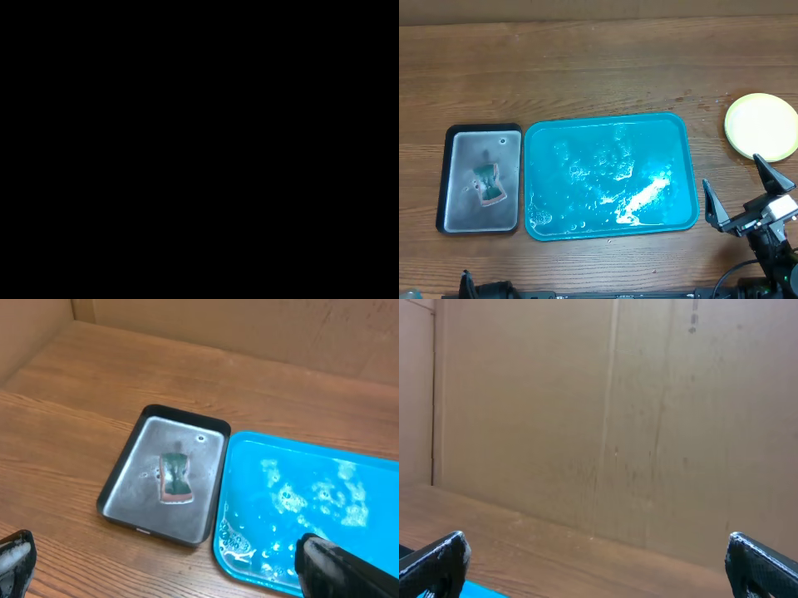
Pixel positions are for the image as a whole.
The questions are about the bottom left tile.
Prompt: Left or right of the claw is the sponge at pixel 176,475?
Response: right

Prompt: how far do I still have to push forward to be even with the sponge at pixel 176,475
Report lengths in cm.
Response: 36.1

